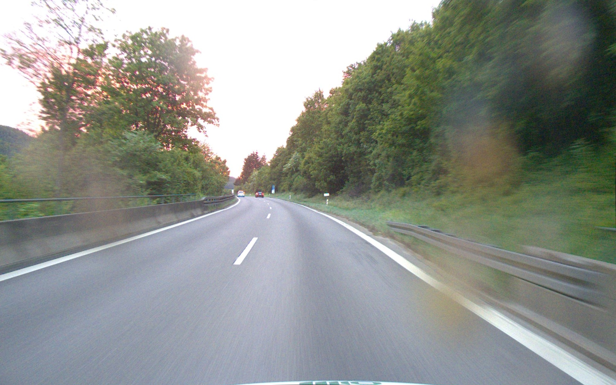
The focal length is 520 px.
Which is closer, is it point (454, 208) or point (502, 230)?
point (502, 230)

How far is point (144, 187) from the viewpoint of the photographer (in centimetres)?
3530

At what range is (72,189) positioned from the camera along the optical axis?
29.8 meters

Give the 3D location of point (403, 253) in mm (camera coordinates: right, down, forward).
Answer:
(2391, 1615, 13766)

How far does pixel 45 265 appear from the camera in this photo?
10.3 meters

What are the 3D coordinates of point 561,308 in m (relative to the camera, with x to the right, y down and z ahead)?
(2.86, 1.30, 5.96)

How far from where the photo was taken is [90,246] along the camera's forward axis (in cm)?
1342

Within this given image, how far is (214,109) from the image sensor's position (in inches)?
1742

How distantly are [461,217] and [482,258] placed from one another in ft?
37.8

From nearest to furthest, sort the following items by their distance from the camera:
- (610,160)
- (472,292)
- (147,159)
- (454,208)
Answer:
1. (472,292)
2. (610,160)
3. (454,208)
4. (147,159)

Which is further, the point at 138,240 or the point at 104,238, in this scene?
the point at 138,240

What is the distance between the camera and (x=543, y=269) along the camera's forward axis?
21.5ft

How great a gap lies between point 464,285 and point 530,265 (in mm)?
2303

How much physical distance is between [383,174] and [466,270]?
116ft

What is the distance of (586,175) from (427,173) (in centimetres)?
1483

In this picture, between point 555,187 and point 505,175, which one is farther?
point 505,175

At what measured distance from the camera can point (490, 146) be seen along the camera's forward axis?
23353 mm

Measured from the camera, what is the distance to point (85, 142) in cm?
3551

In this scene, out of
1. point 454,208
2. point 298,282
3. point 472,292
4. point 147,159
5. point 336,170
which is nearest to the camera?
point 472,292

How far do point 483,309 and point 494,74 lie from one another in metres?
17.8

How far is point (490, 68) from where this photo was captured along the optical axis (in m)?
23.2

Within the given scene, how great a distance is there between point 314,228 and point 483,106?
37.5 ft

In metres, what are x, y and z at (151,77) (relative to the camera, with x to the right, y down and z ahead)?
(-12.74, -8.46, 40.96)
